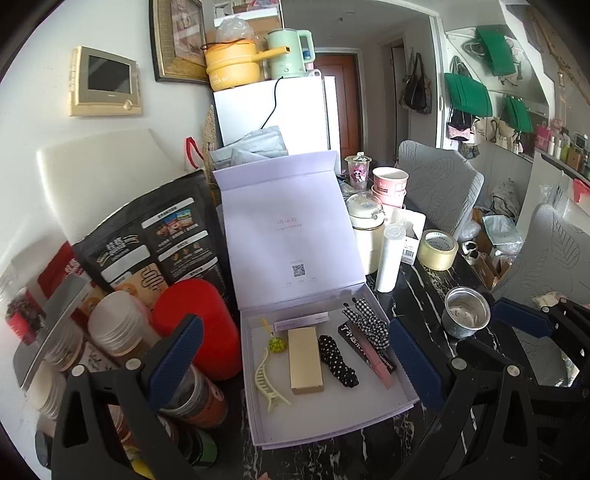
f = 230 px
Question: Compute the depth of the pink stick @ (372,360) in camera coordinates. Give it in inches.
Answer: 11.3 inches.

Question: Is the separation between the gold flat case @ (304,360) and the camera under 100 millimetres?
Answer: No.

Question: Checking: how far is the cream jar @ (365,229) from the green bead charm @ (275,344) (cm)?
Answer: 25.5 centimetres.

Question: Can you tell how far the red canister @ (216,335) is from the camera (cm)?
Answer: 26.4 centimetres.

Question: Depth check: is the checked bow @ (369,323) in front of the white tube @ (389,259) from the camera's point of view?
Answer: Yes.

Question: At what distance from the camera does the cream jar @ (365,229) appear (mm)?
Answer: 401 millimetres.

